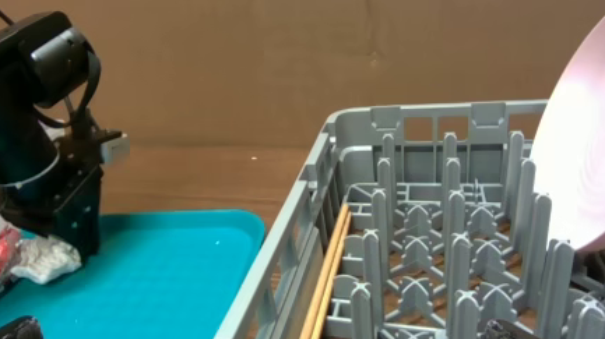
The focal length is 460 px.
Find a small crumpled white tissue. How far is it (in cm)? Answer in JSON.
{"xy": [41, 258], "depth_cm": 44.7}
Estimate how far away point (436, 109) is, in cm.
44.0
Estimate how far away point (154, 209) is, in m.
0.56
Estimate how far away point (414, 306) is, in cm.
32.2
